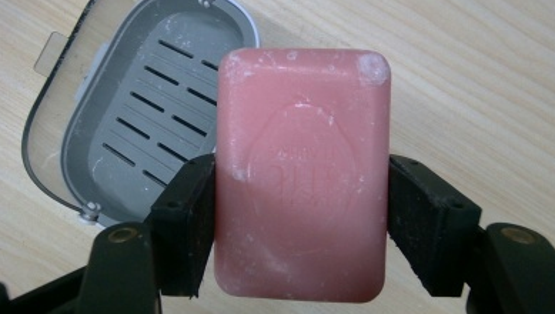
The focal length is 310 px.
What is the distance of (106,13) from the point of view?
15.4 cm

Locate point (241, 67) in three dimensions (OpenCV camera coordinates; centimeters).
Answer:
(-0.9, -2.3, 8.1)

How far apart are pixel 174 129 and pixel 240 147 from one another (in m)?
0.09

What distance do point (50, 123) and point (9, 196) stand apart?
8.8cm

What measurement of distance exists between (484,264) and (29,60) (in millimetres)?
262

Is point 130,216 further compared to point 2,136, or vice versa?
point 2,136

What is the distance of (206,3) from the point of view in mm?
153

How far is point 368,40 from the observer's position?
201 millimetres

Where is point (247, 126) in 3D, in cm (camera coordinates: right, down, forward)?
(-0.8, -0.8, 8.1)

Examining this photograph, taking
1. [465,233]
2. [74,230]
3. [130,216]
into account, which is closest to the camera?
[465,233]

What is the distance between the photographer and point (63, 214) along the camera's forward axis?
20.0cm

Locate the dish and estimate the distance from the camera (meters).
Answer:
[139, 120], 0.169 meters

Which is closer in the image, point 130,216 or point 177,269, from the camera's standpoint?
point 177,269

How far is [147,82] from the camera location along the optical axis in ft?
0.56

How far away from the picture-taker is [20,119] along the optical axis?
0.657ft

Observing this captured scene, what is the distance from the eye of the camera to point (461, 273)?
72mm

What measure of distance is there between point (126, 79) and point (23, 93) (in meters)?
0.09

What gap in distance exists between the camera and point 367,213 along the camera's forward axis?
8.2 cm
